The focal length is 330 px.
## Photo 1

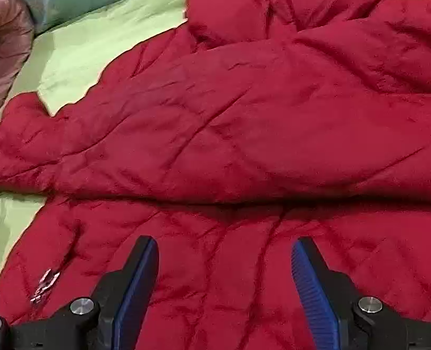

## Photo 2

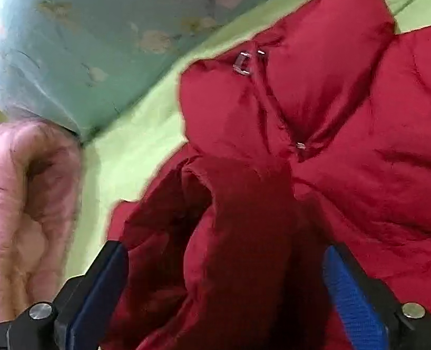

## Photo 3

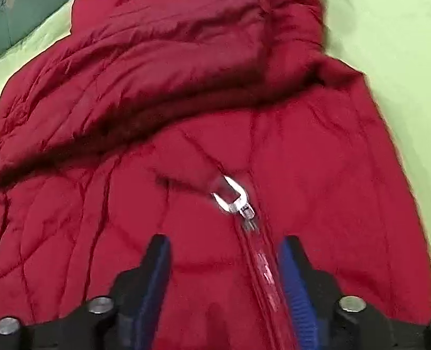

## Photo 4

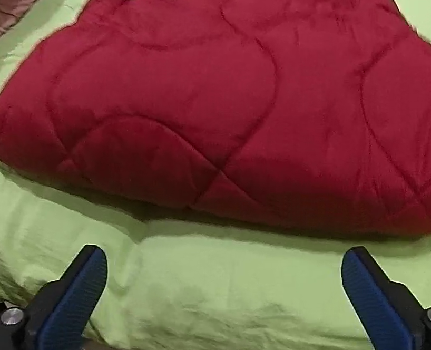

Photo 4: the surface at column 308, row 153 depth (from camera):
8 in
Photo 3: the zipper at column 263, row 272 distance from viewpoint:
6 in
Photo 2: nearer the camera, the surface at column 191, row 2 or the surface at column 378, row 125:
The surface at column 378, row 125
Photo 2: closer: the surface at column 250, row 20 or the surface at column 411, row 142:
The surface at column 411, row 142
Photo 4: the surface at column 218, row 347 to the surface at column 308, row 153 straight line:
6 in
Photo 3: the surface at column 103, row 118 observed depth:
11 in
